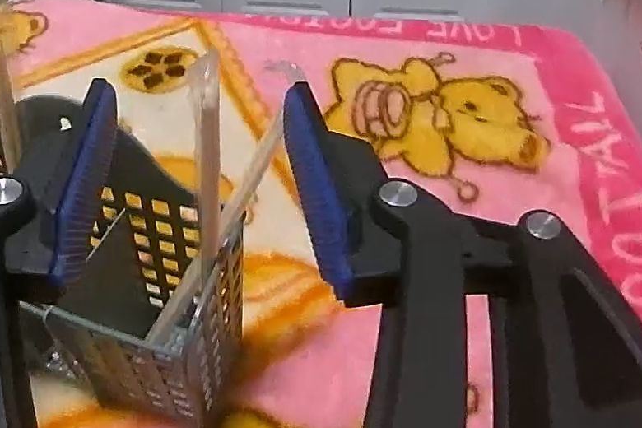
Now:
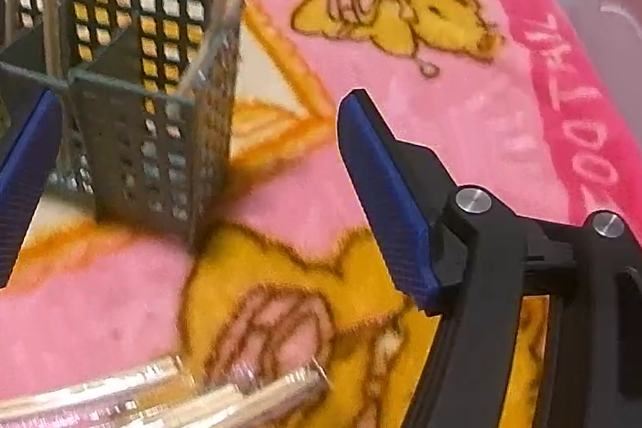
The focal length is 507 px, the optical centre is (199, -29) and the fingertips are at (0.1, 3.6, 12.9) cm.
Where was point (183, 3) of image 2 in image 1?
[174, 206]
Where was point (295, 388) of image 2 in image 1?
out of view
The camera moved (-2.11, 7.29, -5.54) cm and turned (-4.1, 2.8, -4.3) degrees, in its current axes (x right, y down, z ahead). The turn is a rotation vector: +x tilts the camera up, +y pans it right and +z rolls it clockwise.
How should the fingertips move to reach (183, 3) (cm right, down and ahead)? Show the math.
In image 1: (174, 206)
Lens distortion: too large to triangulate
Depth by eye ≈ 27.4 cm
Right of the camera = (x - centre x) * depth / focal length = (183 - 199) * 27.4 / 507 = -0.9 cm
Down from the camera = (y - centre y) * depth / focal length = (3 - (-29)) * 27.4 / 507 = 1.7 cm
From the fingertips = (right, down, depth) - fingertips = (-0.9, 1.7, 27.4) - (0.1, 3.6, 12.9) = (-1.0, -1.9, 14.5) cm
Between the fingers? no
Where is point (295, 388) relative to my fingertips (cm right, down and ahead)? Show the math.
In image 1: out of view, so can't triangulate
Depth by eye ≈ 16.6 cm
Right of the camera ≈ 4.3 cm
Down from the camera ≈ 18.7 cm
From the fingertips = (right, down, depth) - fingertips = (4.3, 18.7, 16.6) - (0.1, 3.6, 12.9) = (4.2, 15.1, 3.7) cm
Between the fingers? no
